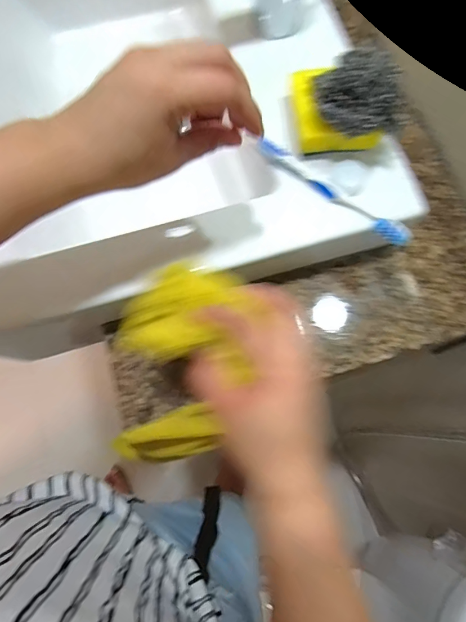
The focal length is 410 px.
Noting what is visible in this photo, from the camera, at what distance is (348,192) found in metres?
0.382

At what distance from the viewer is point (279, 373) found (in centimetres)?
26.5

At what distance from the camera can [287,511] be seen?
0.835 feet

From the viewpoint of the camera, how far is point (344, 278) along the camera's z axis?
42.7cm

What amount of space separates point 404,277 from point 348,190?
0.117 meters

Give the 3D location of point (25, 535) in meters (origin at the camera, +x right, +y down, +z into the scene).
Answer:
(-0.118, 0.128, 0.233)

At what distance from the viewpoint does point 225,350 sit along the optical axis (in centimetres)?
28.1

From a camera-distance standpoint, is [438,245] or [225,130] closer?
[225,130]

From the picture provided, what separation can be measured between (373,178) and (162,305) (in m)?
0.236

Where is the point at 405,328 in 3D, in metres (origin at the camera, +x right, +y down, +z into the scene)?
(0.176, 0.017, 0.416)

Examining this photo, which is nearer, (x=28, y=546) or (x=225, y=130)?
(x=28, y=546)

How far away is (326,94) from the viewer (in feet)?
1.135

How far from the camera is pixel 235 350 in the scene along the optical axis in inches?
10.95

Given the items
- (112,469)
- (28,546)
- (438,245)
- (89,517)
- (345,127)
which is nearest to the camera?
(28,546)

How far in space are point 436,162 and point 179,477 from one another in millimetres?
1045

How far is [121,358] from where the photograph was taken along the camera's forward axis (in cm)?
40.1

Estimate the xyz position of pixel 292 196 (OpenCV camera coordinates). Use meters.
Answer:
(0.057, -0.110, 0.393)

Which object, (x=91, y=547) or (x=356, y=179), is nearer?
(x=91, y=547)

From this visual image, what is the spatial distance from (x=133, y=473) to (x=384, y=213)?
106.8 centimetres

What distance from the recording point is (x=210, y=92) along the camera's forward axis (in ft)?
0.755

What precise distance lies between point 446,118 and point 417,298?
565 mm

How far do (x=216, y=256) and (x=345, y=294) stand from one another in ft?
0.479

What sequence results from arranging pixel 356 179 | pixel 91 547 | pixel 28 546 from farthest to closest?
1. pixel 356 179
2. pixel 91 547
3. pixel 28 546
